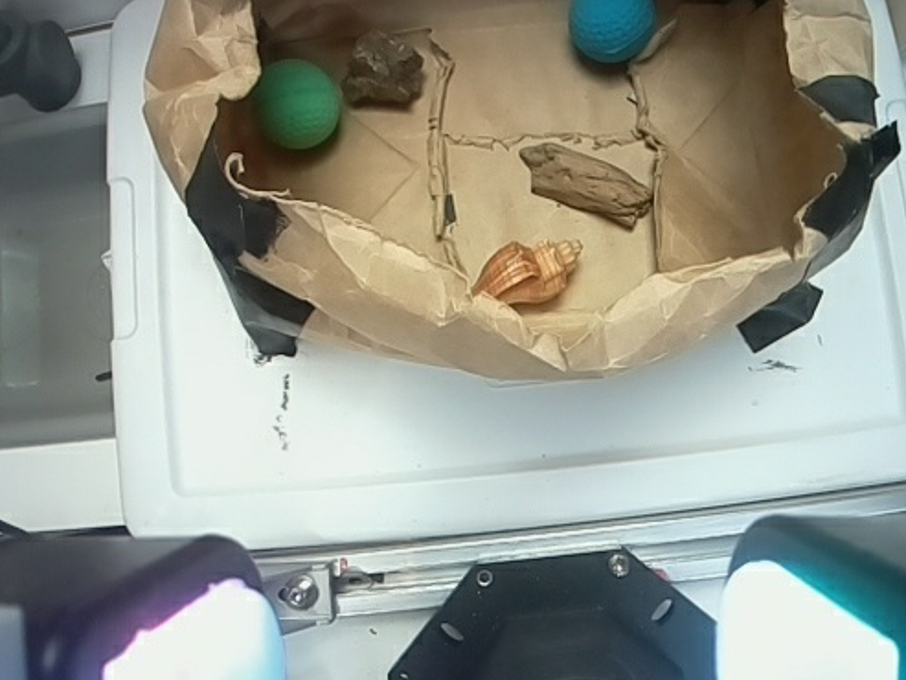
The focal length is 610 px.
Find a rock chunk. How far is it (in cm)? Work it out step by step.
Position in the image: (381, 72)
Edges: (348, 68), (422, 72)
Size in the image = √((422 − 348)² + (72 − 68)²) = 74 px
Physical size ≈ 3.6 cm
Depth = focal length × physical size / size in the image = 610 × 3.6 / 74 = 29.7 cm
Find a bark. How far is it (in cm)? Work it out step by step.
Position in the image: (588, 181)
Edges: (520, 159), (649, 207)
Size in the image = √((649 − 520)² + (207 − 159)²) = 138 px
Physical size ≈ 6.8 cm
Depth = focal length × physical size / size in the image = 610 × 6.8 / 138 = 30.1 cm
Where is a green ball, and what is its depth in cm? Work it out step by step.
Position in the image: (296, 107)
Edges: (276, 146), (317, 65)
Size in the image = √((317 − 276)² + (146 − 65)²) = 91 px
Physical size ≈ 4.2 cm
Depth = focal length × physical size / size in the image = 610 × 4.2 / 91 = 28.2 cm
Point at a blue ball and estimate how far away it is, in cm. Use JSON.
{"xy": [612, 17], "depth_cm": 27.3}
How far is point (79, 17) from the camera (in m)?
0.312
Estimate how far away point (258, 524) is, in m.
0.287
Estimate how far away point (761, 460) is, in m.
0.286
